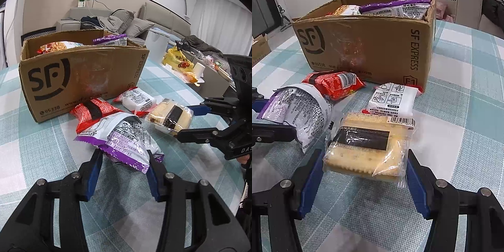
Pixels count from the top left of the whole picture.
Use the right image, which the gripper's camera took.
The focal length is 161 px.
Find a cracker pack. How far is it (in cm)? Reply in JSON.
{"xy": [369, 147], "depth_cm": 11.5}
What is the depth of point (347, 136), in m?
0.125
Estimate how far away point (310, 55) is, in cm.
24.4
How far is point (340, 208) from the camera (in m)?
0.131
